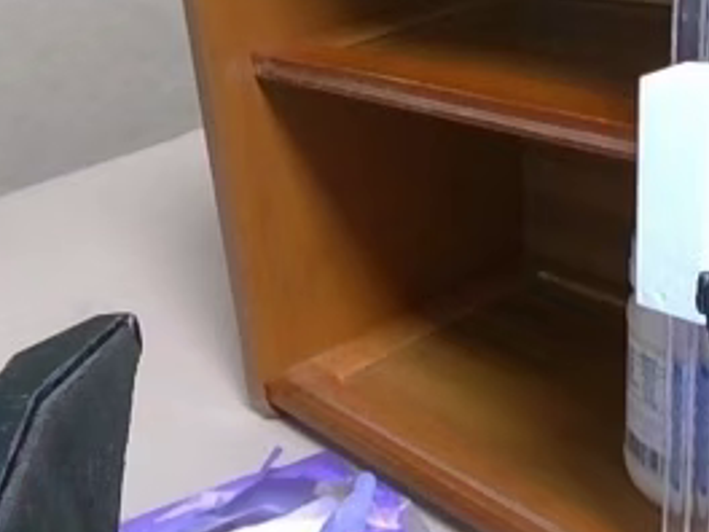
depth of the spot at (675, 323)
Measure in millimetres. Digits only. 288
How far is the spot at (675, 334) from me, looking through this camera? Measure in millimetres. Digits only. 291
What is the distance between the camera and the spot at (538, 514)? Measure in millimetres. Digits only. 357
